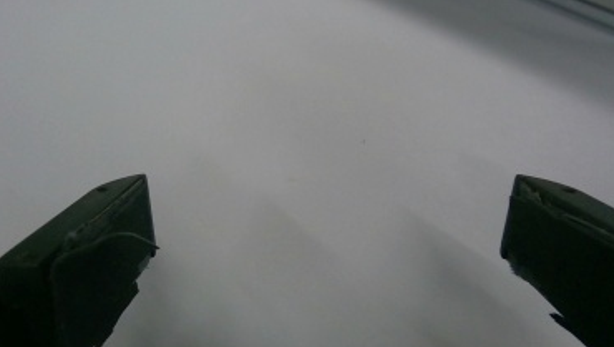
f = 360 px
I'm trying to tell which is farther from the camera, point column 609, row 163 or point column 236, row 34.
point column 236, row 34
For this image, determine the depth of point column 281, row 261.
121 mm
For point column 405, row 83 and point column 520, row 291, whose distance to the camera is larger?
point column 405, row 83
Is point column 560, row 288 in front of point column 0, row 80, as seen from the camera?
yes
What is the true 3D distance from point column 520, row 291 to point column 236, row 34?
150 mm
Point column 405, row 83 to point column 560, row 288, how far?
96 mm
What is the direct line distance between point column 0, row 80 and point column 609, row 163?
253 mm
